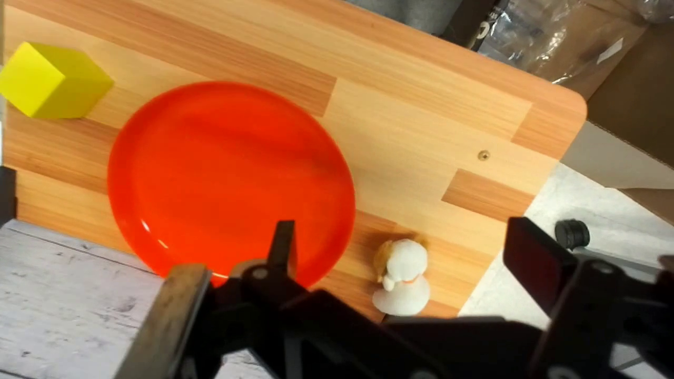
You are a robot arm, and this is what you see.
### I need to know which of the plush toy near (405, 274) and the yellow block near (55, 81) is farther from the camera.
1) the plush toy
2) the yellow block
1

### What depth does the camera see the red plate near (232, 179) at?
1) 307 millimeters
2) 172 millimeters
1

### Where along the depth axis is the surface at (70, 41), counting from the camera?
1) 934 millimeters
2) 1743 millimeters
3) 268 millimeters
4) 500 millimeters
3

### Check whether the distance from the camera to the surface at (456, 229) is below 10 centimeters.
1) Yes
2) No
2

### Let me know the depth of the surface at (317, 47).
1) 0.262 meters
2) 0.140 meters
1

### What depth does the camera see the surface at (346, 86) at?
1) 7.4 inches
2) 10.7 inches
2

